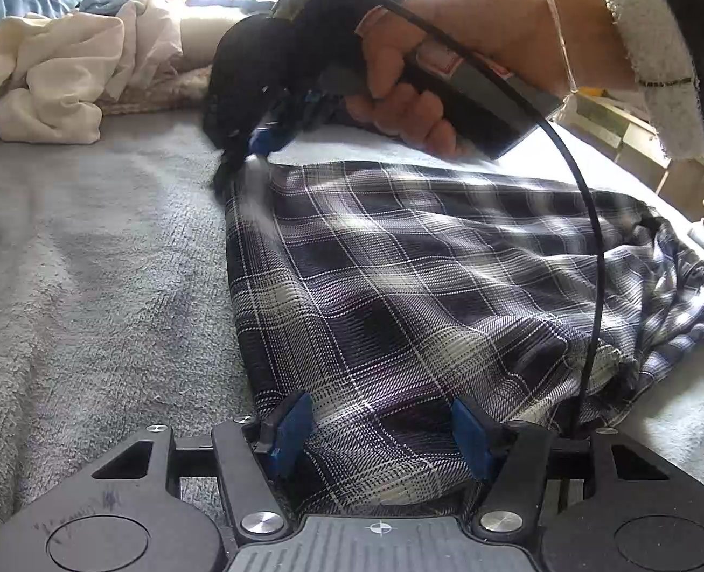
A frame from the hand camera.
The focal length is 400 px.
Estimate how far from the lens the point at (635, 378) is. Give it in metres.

Its depth is about 0.174 metres.

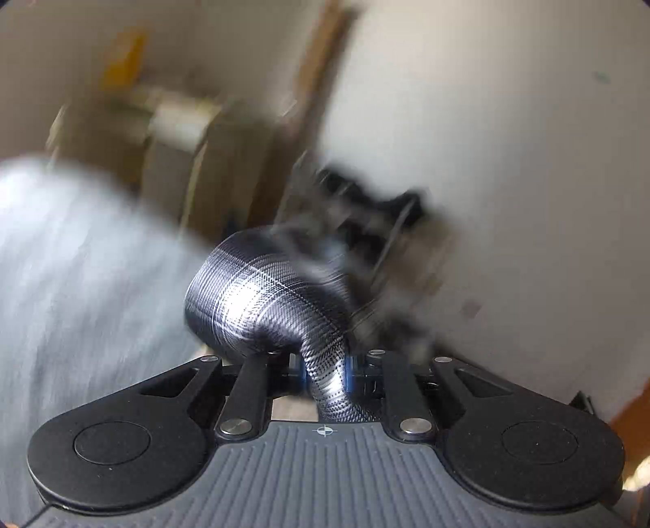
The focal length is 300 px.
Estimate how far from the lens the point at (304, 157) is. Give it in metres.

Its depth is about 1.199 metres.

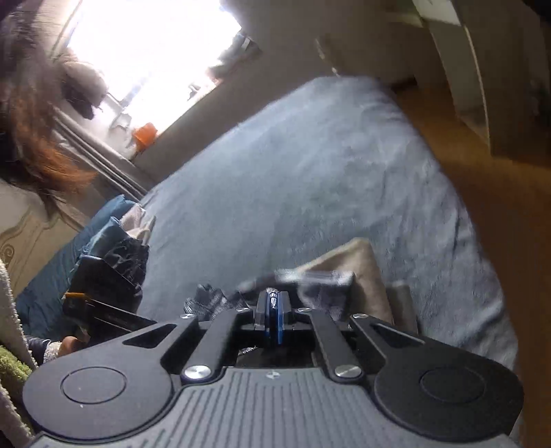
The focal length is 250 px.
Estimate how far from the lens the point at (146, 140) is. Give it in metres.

Its depth is about 1.845 metres.

